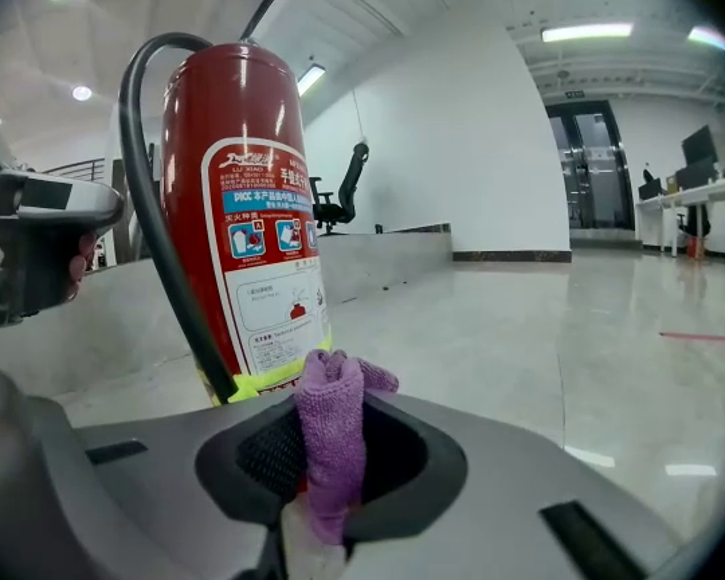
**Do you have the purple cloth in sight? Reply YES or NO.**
YES.

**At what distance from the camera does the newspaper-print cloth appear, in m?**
Not found.

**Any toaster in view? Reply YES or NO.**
NO.

